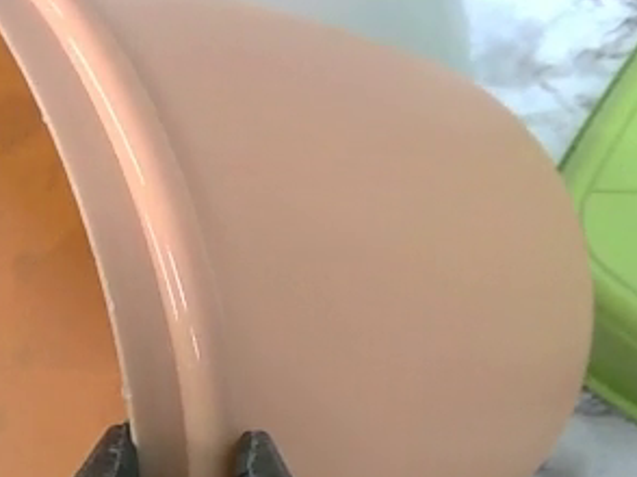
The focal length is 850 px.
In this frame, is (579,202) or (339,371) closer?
(339,371)

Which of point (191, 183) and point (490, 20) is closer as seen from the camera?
point (191, 183)

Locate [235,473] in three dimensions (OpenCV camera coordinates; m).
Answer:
(-0.013, 0.037, 0.129)

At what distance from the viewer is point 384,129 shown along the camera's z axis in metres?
0.199

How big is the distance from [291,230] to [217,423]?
44mm

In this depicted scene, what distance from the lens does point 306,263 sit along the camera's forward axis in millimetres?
161

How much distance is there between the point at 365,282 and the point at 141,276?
0.182 ft

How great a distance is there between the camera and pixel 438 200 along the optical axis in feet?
0.662

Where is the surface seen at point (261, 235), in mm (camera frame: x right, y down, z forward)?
(-11, 0, 155)

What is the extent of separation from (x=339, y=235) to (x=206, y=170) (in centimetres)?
3.3

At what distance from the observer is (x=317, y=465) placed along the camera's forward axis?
0.155m

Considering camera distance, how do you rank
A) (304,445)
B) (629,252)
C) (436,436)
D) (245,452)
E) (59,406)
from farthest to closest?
(629,252) → (59,406) → (436,436) → (304,445) → (245,452)

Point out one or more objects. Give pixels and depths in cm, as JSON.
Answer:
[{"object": "container", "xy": [360, 265], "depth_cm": 17.3}]

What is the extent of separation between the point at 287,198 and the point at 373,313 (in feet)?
0.097

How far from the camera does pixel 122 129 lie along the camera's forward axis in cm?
13.7

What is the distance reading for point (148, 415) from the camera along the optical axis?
12.7cm

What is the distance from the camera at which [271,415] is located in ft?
0.475

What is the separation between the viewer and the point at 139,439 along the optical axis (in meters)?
0.127
